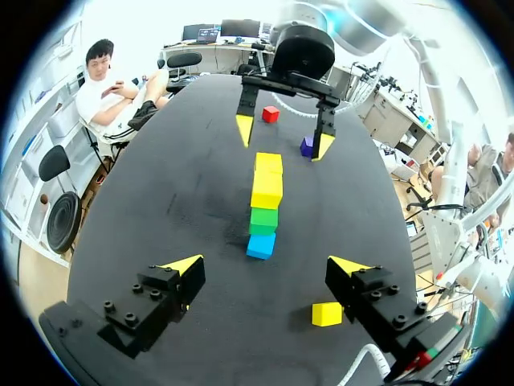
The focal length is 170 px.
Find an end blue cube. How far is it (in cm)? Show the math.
Position in the image: (261, 245)
Endpoints: (249, 242), (273, 247)
Apparent span = sqrt((273 - 249)^2 + (247 - 242)^2) = 25 px
Real span ≈ 3.0 cm
Depth = focal length * real span / apparent span = 170 * 3.0 / 25 = 20.4 cm
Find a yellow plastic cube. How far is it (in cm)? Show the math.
Position in the image: (267, 161)
Endpoints: (256, 161), (281, 164)
Apparent span = sqrt((281 - 256)^2 + (164 - 161)^2) = 25 px
Real span ≈ 3.0 cm
Depth = focal length * real span / apparent span = 170 * 3.0 / 25 = 20.4 cm
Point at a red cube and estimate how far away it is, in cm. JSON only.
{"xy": [270, 112], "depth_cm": 37.5}
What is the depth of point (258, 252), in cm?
19.7
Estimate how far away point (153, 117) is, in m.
0.35
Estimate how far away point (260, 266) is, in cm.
21.5
